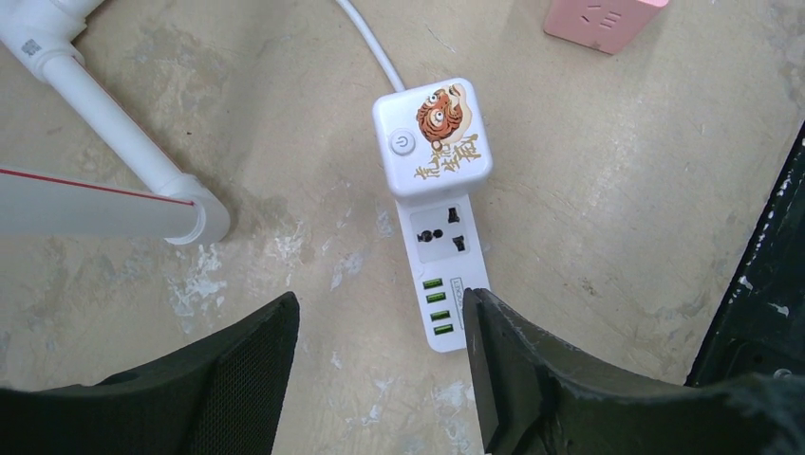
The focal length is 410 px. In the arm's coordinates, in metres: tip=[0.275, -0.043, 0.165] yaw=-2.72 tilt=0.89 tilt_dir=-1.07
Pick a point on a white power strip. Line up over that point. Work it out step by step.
White power strip: at (428, 123)
Where the gripper would land: (410, 276)
Gap right in the picture ≈ 0.012 m
Gap up in the picture ≈ 0.083 m
Picture right, in the arm's axes = (cos(yaw), sin(yaw)) = (cos(-2.72), sin(-2.72)) = (-0.912, -0.409)
Picture up, in the arm's axes = (-sin(yaw), cos(yaw)) = (0.409, -0.912)
Move = gap right · picture right + gap up · picture up = 0.012 · (-0.912, -0.409) + 0.083 · (0.409, -0.912) = (0.023, -0.081) m
New position = tip + move = (0.275, -0.043) + (0.023, -0.081) = (0.298, -0.124) m
Length of the move = √(0.023² + (-0.081)²) = 0.084 m
Lined up to begin with (within 0.02 m)? 0.084 ≥ 0.02, so no
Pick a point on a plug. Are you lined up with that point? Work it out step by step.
Plug: at (599, 24)
Where the gripper would land: (410, 276)
Gap right in the picture ≈ 0.125 m
Gap up in the picture ≈ 0.172 m
Picture right, in the arm's axes = (cos(yaw), sin(yaw)) = (cos(-2.72), sin(-2.72)) = (-0.912, -0.409)
Picture up, in the arm's axes = (-sin(yaw), cos(yaw)) = (0.409, -0.912)
Move = gap right · picture right + gap up · picture up = 0.125 · (-0.912, -0.409) + 0.172 · (0.409, -0.912) = (-0.044, -0.208) m
New position = tip + move = (0.275, -0.043) + (-0.044, -0.208) = (0.231, -0.251) m
Length of the move = √((-0.044)² + (-0.208)²) = 0.213 m
Lined up (within 0.02 m)? 0.213 ≥ 0.02, so no
